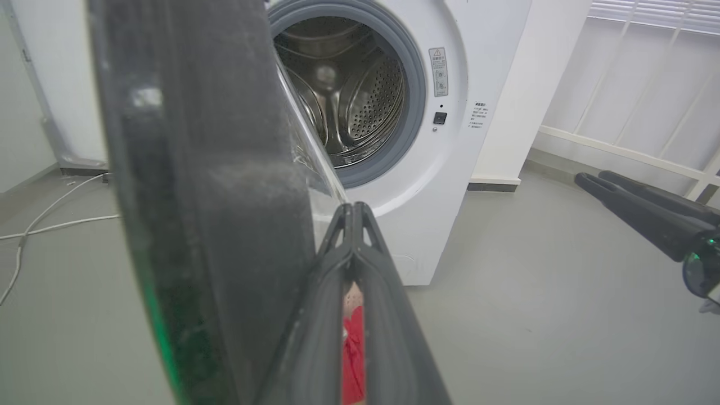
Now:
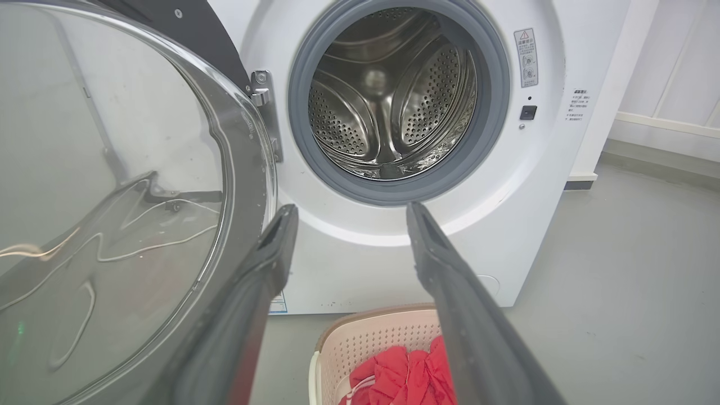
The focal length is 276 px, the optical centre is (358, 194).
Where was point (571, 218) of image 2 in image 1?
[493, 215]
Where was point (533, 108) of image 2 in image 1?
[444, 114]
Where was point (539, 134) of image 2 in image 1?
[448, 137]
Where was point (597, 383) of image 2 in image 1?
[489, 348]
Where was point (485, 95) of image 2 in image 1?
[406, 100]
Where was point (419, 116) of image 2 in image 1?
[365, 113]
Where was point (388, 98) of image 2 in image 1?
[336, 93]
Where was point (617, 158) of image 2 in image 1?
[541, 167]
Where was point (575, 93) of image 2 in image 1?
[476, 105]
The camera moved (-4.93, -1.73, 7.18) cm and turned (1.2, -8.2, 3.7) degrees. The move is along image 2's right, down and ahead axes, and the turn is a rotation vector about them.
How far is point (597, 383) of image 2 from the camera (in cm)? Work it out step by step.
Match in image 1: (489, 348)
Lens distortion: too large to triangulate
Depth by eye ~ 52.1 cm
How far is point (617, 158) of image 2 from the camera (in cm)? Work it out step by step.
Match in image 1: (541, 167)
Lens distortion: too large to triangulate
Depth by eye ~ 137.1 cm
